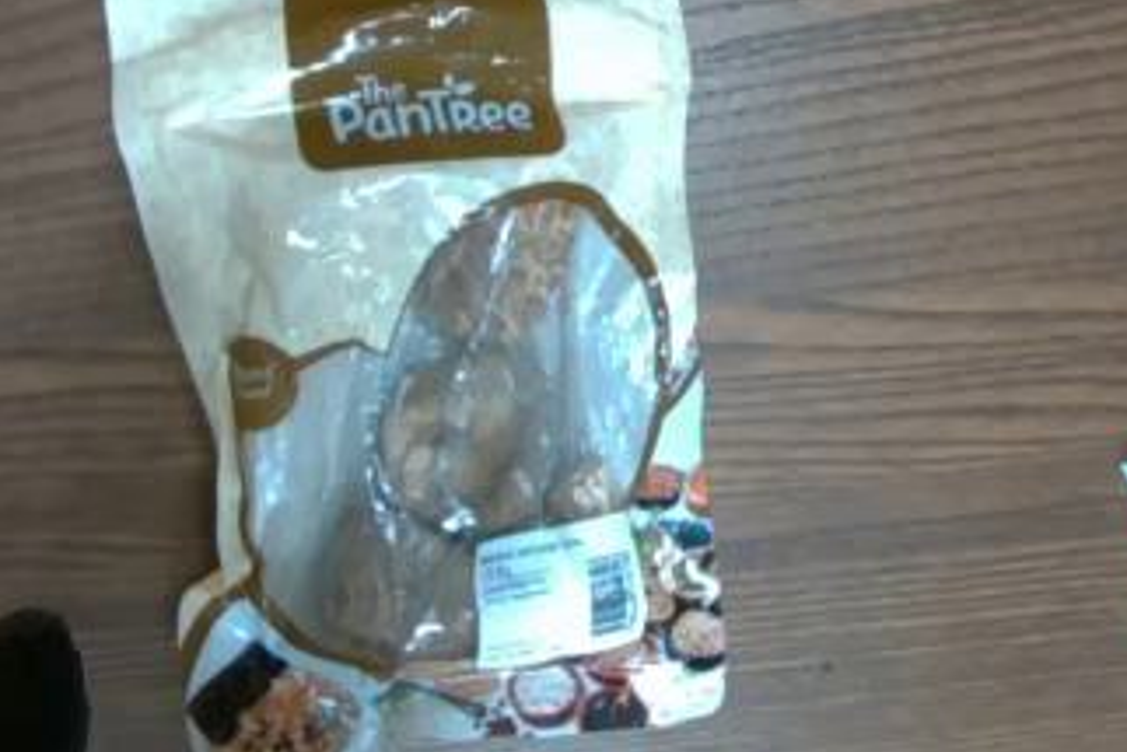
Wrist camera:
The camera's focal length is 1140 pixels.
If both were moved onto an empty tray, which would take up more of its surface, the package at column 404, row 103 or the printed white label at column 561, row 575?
The package

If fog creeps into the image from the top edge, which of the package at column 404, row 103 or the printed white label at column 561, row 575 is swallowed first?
The package

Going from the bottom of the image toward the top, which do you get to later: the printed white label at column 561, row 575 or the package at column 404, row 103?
The package

